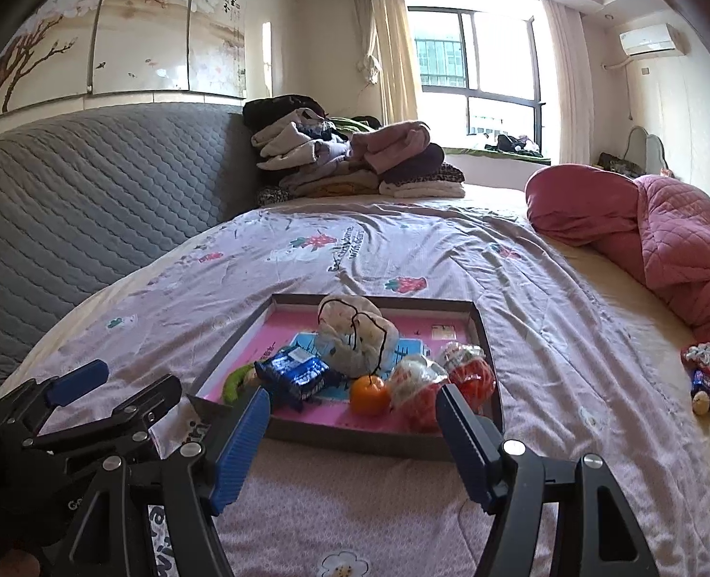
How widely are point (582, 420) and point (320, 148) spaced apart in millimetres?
1384

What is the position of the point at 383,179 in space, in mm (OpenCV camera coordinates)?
(127, -483, 1238)

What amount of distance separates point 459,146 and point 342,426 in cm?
305.9

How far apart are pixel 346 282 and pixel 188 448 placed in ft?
1.505

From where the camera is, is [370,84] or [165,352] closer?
[165,352]

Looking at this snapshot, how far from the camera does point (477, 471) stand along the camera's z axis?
0.067m

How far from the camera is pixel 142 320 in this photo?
43.3cm

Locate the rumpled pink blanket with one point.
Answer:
(669, 232)

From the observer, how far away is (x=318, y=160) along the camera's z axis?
4.183ft

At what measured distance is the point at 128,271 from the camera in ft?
2.231

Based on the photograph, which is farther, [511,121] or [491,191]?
[511,121]

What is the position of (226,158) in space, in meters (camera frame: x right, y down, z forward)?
(-0.578, -0.600, 1.152)

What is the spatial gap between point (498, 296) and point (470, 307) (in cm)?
10.4

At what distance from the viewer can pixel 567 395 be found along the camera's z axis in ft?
0.776

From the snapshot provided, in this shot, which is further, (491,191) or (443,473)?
(491,191)

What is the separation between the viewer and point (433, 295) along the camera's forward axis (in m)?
0.465

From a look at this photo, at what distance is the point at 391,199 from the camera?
1.189 meters

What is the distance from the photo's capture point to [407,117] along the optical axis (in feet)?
7.444
